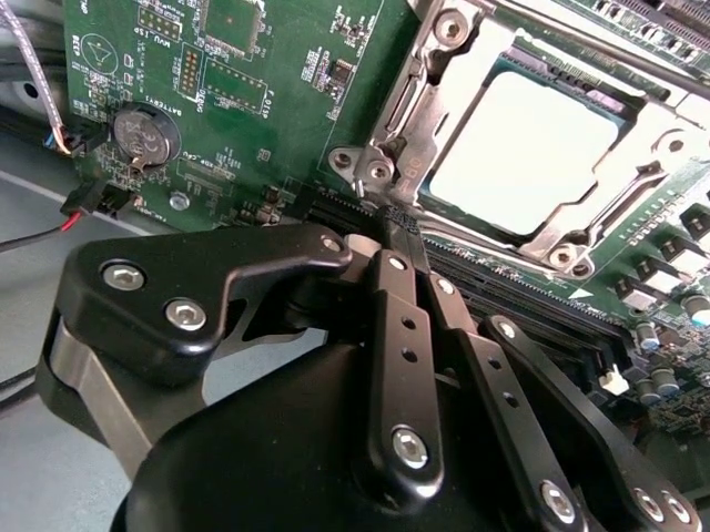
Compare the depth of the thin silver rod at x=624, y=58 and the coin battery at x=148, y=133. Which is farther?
coin battery
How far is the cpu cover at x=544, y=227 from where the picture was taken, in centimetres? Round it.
14
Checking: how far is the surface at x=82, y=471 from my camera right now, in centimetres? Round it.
12
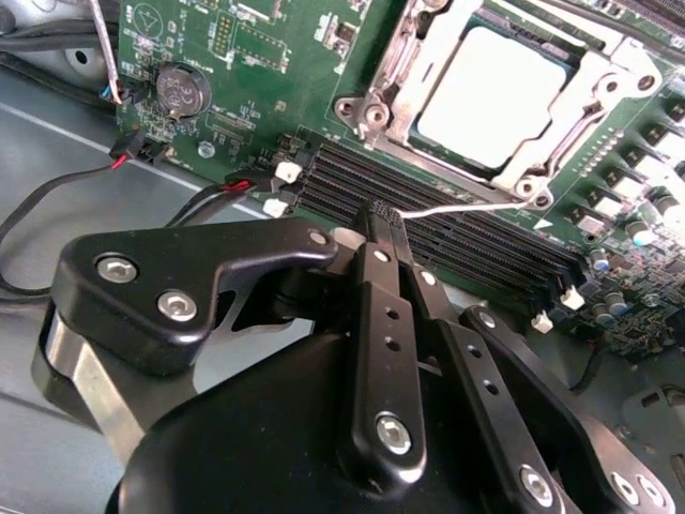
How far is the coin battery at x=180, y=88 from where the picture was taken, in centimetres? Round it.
17
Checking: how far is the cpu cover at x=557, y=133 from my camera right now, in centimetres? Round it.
16
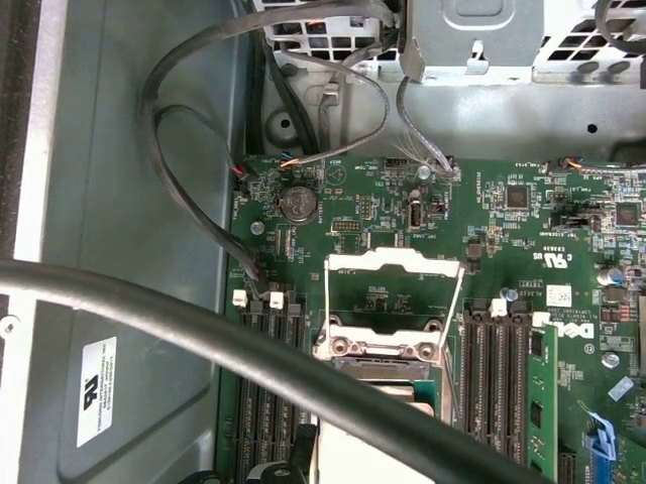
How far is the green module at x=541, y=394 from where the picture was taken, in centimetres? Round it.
19
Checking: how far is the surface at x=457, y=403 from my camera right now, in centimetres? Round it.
21
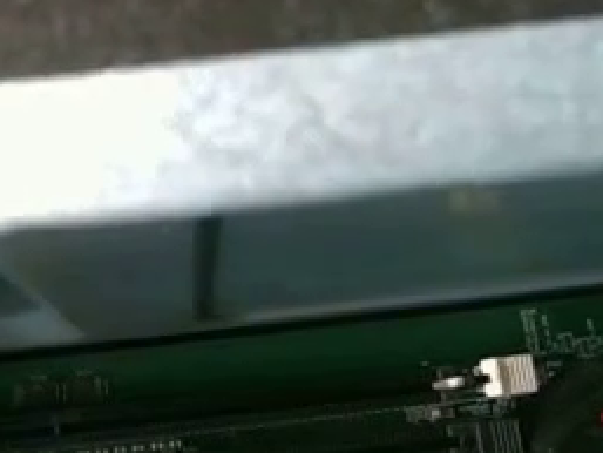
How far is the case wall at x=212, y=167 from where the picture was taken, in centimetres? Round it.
3
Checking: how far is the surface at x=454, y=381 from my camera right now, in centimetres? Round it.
17
